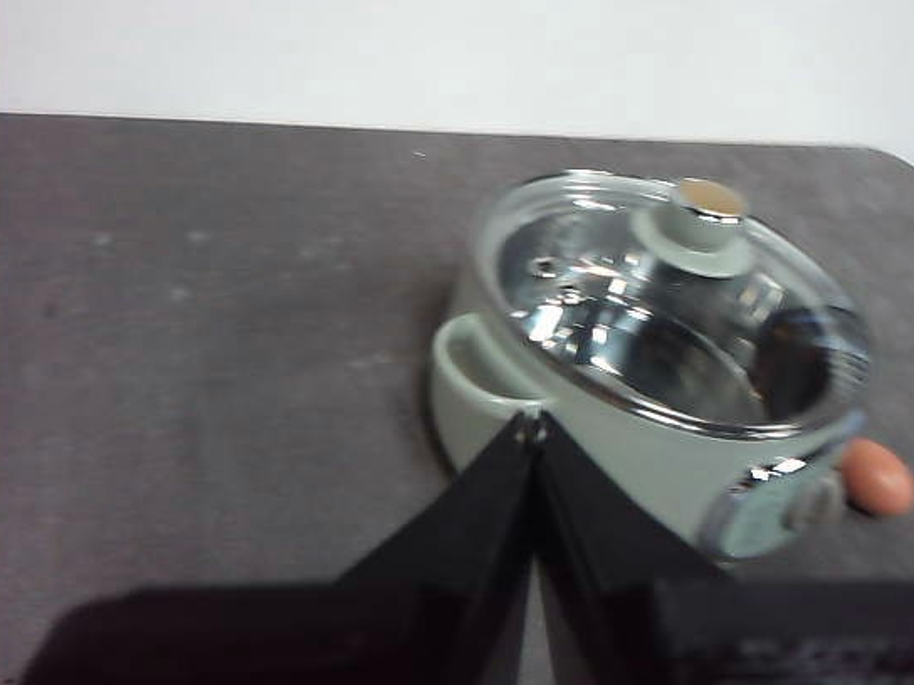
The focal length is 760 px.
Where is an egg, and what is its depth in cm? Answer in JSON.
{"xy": [879, 482], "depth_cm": 50.7}
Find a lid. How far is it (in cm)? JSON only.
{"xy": [607, 303], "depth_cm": 53.8}
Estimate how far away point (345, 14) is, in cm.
71.6
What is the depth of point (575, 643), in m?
0.09
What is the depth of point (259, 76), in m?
0.72
